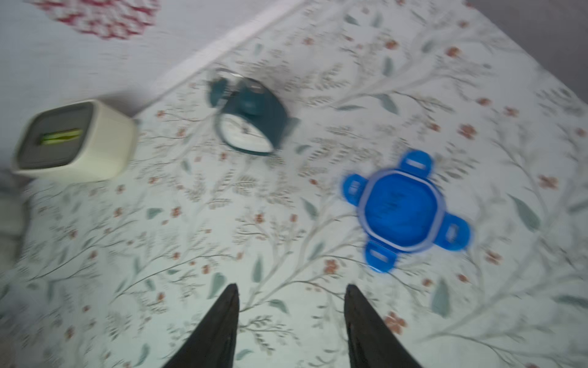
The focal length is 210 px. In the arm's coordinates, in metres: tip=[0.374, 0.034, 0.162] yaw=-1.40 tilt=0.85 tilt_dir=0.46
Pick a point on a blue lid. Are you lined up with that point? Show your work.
Blue lid: pixel (400, 210)
Going straight down, the gripper lands at: (334, 275)
Error right in the image ~ 0.078 m
Error up in the image ~ 0.065 m
Image right, in the arm's axes = (cos(yaw), sin(yaw)) = (cos(-1.40), sin(-1.40)) = (0.170, -0.985)
Image up, in the arm's axes = (-sin(yaw), cos(yaw)) = (0.985, 0.170)
Move = error right * image right + error up * image up = 0.078 * (0.170, -0.985) + 0.065 * (0.985, 0.170) = (0.077, -0.066) m
Goal = tip + move = (0.374, 0.034) + (0.077, -0.066) = (0.451, -0.032) m
Distance to move = sqrt(0.077**2 + (-0.066)**2) = 0.101 m
Lined up (within 0.02 m)? 0.101 >= 0.02, so no
